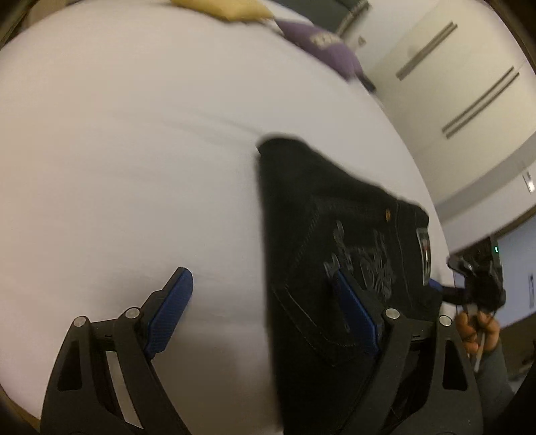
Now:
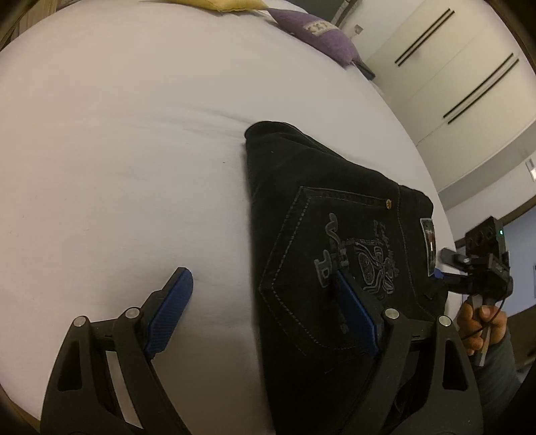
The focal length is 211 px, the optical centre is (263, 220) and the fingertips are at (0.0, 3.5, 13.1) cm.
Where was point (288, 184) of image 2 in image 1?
[299, 194]
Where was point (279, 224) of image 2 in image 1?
[292, 230]
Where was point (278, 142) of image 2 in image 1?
[291, 155]
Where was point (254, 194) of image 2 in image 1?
[269, 202]
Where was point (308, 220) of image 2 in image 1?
[317, 227]
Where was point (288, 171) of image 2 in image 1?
[300, 185]
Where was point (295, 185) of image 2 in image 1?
[306, 195]
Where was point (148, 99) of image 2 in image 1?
[158, 103]
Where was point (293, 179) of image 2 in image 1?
[304, 190]
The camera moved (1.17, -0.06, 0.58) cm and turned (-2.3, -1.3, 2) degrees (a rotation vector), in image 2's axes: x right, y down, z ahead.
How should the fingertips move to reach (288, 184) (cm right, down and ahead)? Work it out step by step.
In image 1: (299, 194)
Lens distortion: small
With the camera's turn undone = (299, 194) rotated by (2.3, 1.3, -2) degrees = (303, 184)
Disparity in x = 303 - 288 = 15 px
Pixels from centre = 303 - 263 = 40 px
Depth = (focal length × move right - pixels from centre × move ahead) / disparity = (211 × 1.17 - 40 × 0.58) / 15 = (246.87 - 23.2) / 15 = 223.67 / 15 = 14.9 cm
Right of the camera = (x - centre x) × depth / focal length = (288 - 263) × 14.9 / 211 = 1.8 cm
Down from the camera = (y - centre y) × depth / focal length = (184 - 220) × 14.9 / 211 = -2.5 cm
Offset = (right, down, depth) - fingertips = (1.8, -2.5, 14.9) - (0.0, 3.5, 13.1) = (1.8, -6.0, 1.8) cm
Would closing now pinch that exact spot? no
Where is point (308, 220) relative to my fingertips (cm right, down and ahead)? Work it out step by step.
In image 1: (317, 227)
Lens distortion: small
With the camera's turn undone = (317, 227) rotated by (2.3, 1.3, -2) degrees = (322, 217)
Disparity in x = 322 - 308 = 14 px
Pixels from centre = 322 - 263 = 59 px
Depth = (focal length × move right - pixels from centre × move ahead) / disparity = (211 × 1.17 - 59 × 0.58) / 14 = (246.87 - 34.22) / 14 = 212.65 / 14 = 15.2 cm
Right of the camera = (x - centre x) × depth / focal length = (308 - 263) × 15.2 / 211 = 3.2 cm
Down from the camera = (y - centre y) × depth / focal length = (220 - 220) × 15.2 / 211 = 0.0 cm
Offset = (right, down, depth) - fingertips = (3.2, 0.0, 15.2) - (0.0, 3.5, 13.1) = (3.2, -3.5, 2.1) cm
Would closing now pinch that exact spot? no
